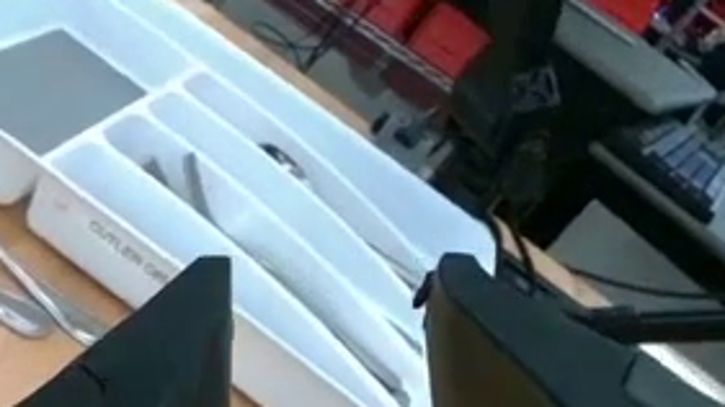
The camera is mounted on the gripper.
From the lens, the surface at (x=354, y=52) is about 2.578 m away.
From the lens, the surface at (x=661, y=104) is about 1.096 m away.
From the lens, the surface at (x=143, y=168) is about 0.501 m away.
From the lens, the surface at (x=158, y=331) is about 0.080 m away.
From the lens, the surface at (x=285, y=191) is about 0.568 m away.
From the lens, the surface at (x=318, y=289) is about 0.520 m away.
